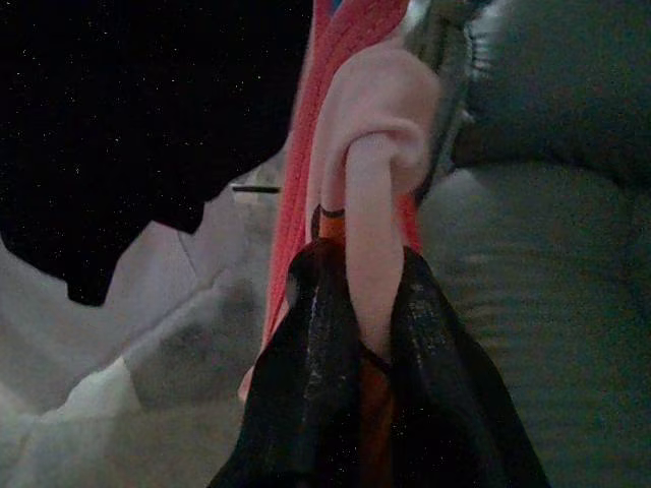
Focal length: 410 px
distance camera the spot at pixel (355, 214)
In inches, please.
2.8 inches, roughly.

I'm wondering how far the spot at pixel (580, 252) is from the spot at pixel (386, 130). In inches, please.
approx 19.9 inches

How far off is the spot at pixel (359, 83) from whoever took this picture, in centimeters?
8.7 centimeters or so.

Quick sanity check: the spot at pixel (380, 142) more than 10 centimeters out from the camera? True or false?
False

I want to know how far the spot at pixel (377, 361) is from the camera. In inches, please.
The camera is 2.6 inches from the spot at pixel (377, 361).

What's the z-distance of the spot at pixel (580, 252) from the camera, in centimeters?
About 48.7 centimeters from the camera.

